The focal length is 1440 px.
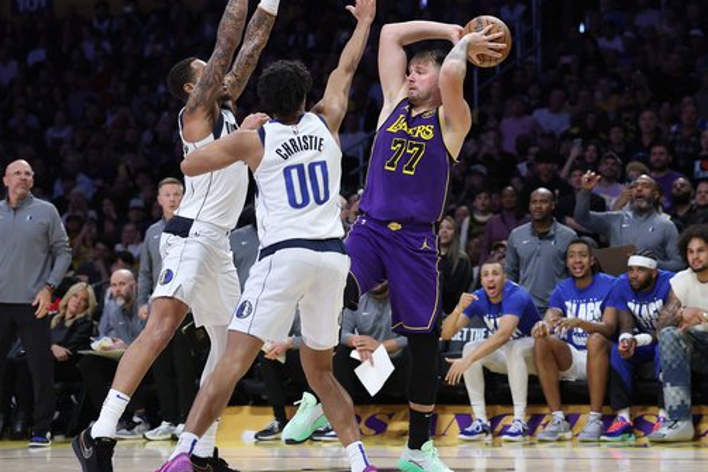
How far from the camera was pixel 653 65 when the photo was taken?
15.7 meters

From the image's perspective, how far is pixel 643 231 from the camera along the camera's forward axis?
11561mm

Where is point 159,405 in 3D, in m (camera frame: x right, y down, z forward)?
(-1.66, 1.45, 12.40)

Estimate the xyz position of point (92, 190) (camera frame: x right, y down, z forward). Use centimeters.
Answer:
(-328, -57, 1813)

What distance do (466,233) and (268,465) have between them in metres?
5.13

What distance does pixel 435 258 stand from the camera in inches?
295

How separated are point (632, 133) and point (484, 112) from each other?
106 inches

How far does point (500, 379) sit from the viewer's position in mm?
11447

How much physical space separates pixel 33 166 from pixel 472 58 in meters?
12.0

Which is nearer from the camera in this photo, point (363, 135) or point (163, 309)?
point (163, 309)

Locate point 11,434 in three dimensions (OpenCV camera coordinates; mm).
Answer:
(-2882, 1673, 12232)

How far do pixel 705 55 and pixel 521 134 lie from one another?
2306mm

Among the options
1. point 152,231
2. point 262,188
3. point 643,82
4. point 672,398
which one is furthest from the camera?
point 643,82

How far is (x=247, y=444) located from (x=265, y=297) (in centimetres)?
519

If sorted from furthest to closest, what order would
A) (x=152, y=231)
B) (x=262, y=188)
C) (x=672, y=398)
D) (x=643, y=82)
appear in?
1. (x=643, y=82)
2. (x=152, y=231)
3. (x=672, y=398)
4. (x=262, y=188)

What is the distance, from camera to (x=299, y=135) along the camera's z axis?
670 cm

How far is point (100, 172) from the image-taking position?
18345mm

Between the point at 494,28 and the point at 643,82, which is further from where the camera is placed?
the point at 643,82

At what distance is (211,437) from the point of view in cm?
755

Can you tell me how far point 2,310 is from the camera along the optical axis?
11.3 m

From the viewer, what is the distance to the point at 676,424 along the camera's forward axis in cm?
1021

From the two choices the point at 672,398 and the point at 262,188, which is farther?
the point at 672,398

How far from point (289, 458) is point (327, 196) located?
3.17 meters
